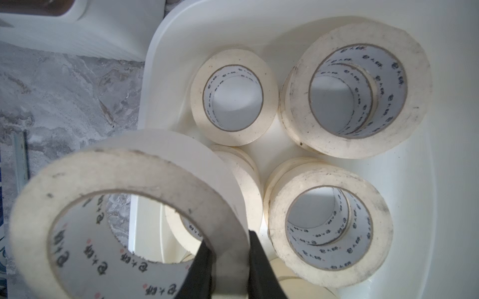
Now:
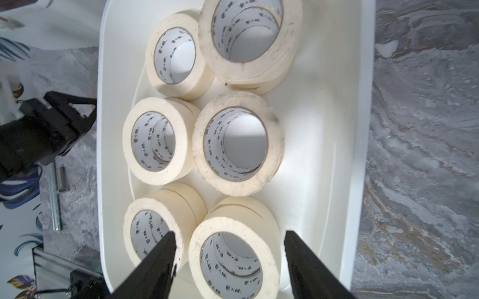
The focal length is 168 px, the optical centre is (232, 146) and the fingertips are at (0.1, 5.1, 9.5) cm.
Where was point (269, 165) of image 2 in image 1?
[372, 258]
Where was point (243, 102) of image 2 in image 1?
[345, 183]
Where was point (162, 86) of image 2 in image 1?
[210, 128]
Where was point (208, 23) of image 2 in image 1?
[305, 82]
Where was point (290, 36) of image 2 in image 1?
[413, 121]
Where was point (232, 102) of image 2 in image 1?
[330, 180]
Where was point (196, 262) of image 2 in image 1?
out of view
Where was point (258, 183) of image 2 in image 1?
[356, 276]
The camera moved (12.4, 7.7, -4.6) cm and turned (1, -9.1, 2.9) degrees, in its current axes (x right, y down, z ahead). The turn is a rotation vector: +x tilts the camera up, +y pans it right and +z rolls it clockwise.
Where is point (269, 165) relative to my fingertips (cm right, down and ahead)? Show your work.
Match in image 1: (372, 258)
Lens distortion: small
With the camera's turn undone = (372, 258) rotated by (-1, 9.1, -2.9) degrees = (434, 273)
Parallax in x = 434 − 269 = 165 px
Pixels from centre = 434 − 232 = 202 px
Depth = (focal length × move right − pixels from centre × move ahead) ÷ parallax = (168 × 12.4 − 202 × (-4.6)) ÷ 165 = (2083.2 − (-929.2)) ÷ 165 = 3012.4 ÷ 165 = 18.3 cm
Right of the camera ≈ 4.1 cm
Down from the camera ≈ 1.9 cm
From the fingertips = (right, down, depth) − fingertips = (4.1, 1.9, 18.3) − (0.1, 5.1, 9.5) = (4.0, -3.2, 8.8) cm
Would closing now pinch that exact spot? no
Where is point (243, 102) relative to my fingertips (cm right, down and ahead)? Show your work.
Match in image 1: (345, 183)
Lens distortion: small
With the camera's turn undone = (345, 183) rotated by (-1, 9.1, -2.9) degrees = (392, 184)
Parallax in x = 392 − 243 = 149 px
Pixels from centre = 392 − 232 = 160 px
Depth = (focal length × move right − pixels from centre × move ahead) ÷ parallax = (168 × 12.4 − 160 × (-4.6)) ÷ 149 = (2083.2 − (-736)) ÷ 149 = 2819.2 ÷ 149 = 18.9 cm
Right of the camera ≈ 1.3 cm
Down from the camera ≈ -4.6 cm
From the fingertips = (right, down, depth) − fingertips = (1.3, -4.6, 18.9) − (0.1, 5.1, 9.5) = (1.2, -9.7, 9.4) cm
Would closing now pinch that exact spot? no
